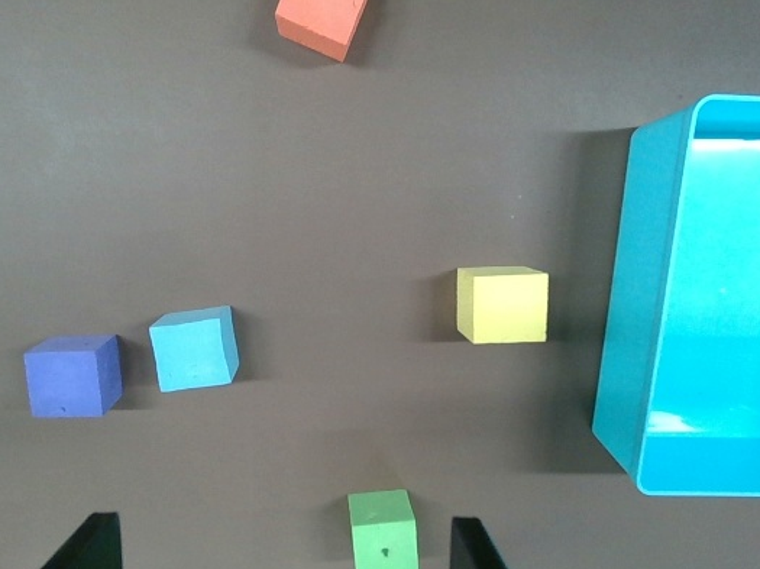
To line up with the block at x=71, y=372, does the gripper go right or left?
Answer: left
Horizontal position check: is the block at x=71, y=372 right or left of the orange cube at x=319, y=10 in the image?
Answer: left
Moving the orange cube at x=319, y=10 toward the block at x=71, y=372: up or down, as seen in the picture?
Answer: down
